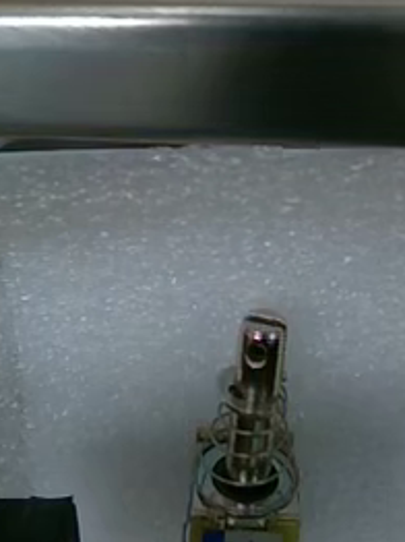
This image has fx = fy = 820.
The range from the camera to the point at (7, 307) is eleven centimetres.
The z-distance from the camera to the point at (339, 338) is eleven centimetres.
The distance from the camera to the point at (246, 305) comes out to eleven centimetres.
